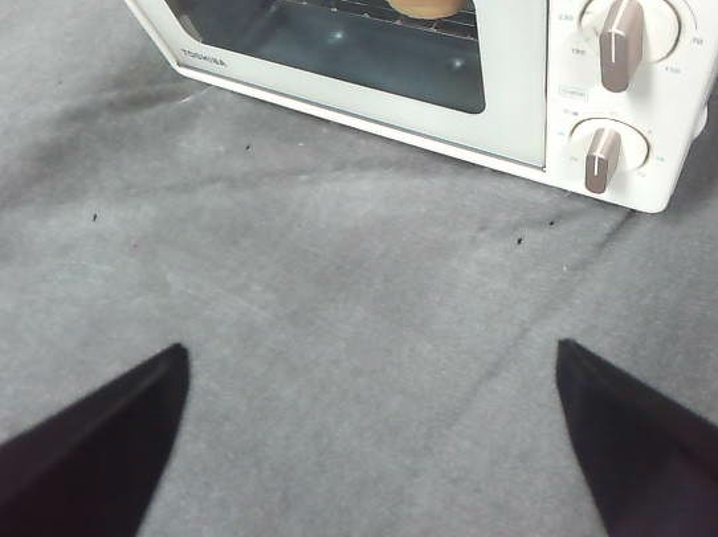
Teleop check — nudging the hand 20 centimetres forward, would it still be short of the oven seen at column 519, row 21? no
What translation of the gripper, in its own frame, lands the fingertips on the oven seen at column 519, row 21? right 0.064 metres / up 0.058 metres / forward 0.167 metres
